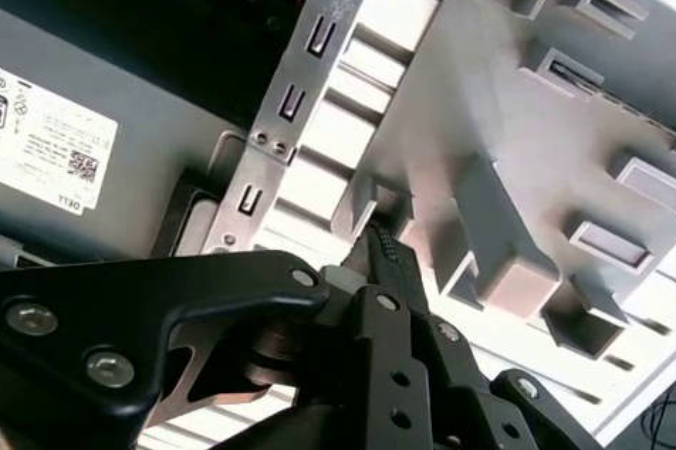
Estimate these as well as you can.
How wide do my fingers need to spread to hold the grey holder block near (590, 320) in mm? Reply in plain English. My estimate is 44 mm.
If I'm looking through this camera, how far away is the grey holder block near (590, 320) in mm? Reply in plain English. The depth is 403 mm.
